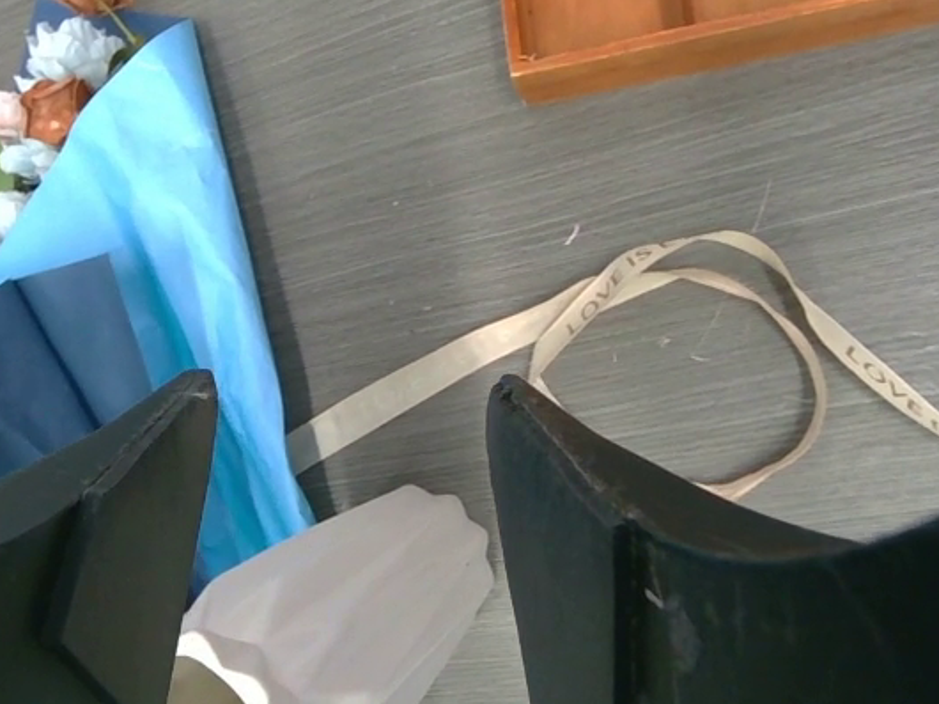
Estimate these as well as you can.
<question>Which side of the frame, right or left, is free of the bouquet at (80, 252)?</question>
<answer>right</answer>
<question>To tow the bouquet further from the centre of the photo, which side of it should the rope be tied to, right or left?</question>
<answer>left</answer>
